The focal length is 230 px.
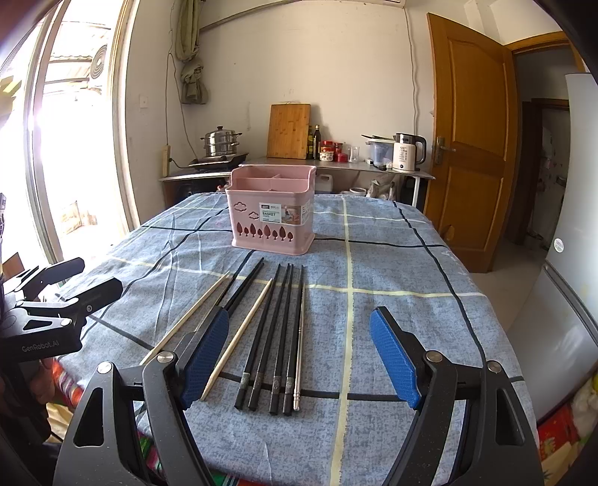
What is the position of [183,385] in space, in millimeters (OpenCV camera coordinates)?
(-38, 45, 61)

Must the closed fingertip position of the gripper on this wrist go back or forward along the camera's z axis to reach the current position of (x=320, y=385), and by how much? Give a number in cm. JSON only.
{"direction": "forward", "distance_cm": 5.1}

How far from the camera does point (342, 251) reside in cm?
39.7

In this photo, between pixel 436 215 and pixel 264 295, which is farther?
pixel 436 215

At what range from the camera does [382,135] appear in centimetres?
148.4

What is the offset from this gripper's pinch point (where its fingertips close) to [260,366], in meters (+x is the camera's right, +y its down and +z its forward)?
(-0.036, 0.073, 0.069)

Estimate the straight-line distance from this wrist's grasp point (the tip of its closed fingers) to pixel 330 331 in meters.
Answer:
0.127

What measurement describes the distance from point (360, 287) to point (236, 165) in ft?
4.696

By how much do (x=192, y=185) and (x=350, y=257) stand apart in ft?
5.032

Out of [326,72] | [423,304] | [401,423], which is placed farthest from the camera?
[326,72]

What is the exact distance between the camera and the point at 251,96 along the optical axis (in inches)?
58.52

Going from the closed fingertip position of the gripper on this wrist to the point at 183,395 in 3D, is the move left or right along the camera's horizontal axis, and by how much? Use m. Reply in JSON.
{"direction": "left", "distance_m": 0.038}

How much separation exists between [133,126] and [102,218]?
0.903m

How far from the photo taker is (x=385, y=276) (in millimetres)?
318

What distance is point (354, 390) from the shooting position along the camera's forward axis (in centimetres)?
17.3

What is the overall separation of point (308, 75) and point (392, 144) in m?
0.822

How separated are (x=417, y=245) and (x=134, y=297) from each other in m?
0.507

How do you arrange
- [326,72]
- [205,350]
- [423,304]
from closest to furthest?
[205,350] → [423,304] → [326,72]

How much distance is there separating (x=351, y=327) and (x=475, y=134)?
1.613m

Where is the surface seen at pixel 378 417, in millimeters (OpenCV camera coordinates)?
(68, 139, 146)

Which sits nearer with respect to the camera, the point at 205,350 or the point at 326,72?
the point at 205,350

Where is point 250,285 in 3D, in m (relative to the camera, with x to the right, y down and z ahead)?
(-0.065, 0.048, 0.316)

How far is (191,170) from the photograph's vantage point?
1.462 meters

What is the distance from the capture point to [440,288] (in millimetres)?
289

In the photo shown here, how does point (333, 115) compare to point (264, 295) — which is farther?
point (333, 115)

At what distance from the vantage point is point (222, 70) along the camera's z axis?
1378 millimetres

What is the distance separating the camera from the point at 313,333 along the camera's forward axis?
0.239 m
